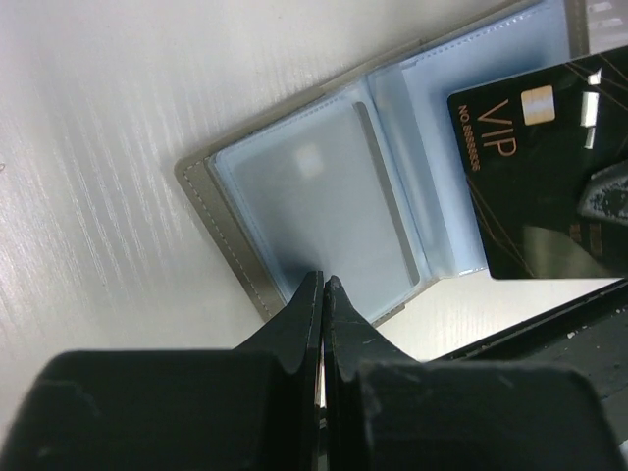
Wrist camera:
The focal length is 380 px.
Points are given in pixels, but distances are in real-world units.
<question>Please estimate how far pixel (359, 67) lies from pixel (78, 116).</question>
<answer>3.8 inches</answer>
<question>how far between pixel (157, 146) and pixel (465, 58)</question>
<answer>4.4 inches</answer>
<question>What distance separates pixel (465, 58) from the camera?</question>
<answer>5.4 inches</answer>
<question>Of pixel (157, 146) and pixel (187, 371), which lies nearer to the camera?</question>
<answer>pixel (187, 371)</answer>
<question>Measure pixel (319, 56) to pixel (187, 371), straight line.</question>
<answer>5.1 inches</answer>
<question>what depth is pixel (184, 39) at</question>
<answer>4.7 inches</answer>
